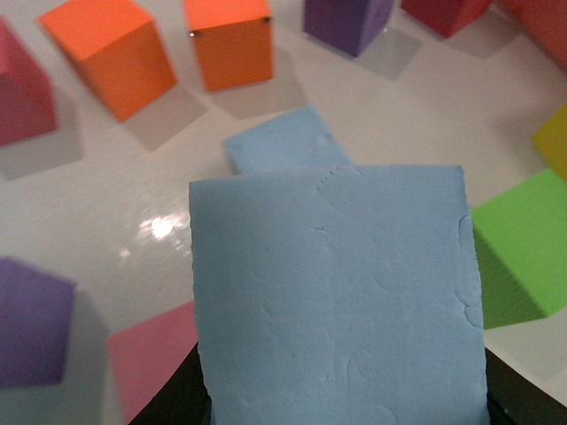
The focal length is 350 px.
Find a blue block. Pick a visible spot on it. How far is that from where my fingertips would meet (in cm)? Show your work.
Where the fingertips would meet: pixel (314, 292), depth ≈ 10.2 cm
Blue block: pixel (337, 287), depth ≈ 6.7 cm
Forward = object depth − fingertip depth = 6.7 − 10.2 = -3.5 cm
Right of the fingertips ≈ 0.1 cm
Down from the fingertips ≈ -0.8 cm
Distance = √(forward² + right² + down²) = √((-3.5)² + 0.1² + (-0.8)²) = 3.6 cm
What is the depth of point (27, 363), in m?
0.18
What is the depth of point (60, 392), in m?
0.20
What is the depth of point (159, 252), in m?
0.24
